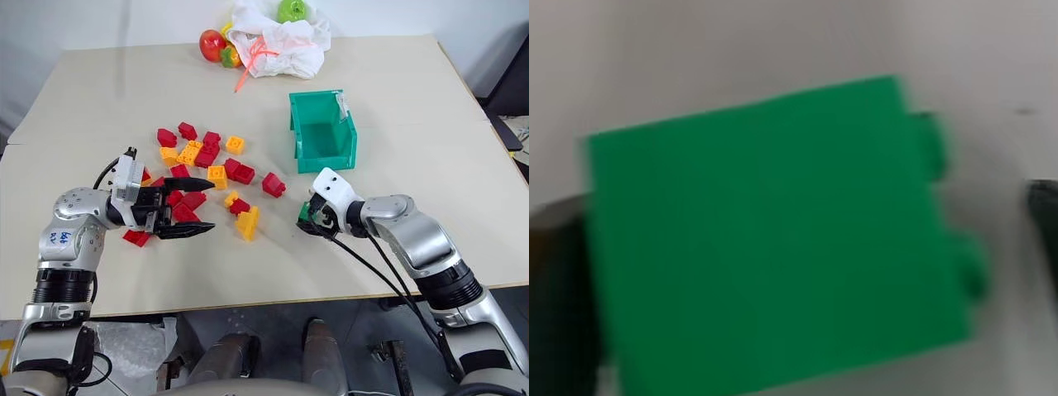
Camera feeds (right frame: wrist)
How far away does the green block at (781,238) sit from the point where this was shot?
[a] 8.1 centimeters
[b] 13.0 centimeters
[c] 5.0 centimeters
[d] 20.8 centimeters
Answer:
a
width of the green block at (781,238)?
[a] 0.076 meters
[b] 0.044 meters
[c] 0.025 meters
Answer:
b
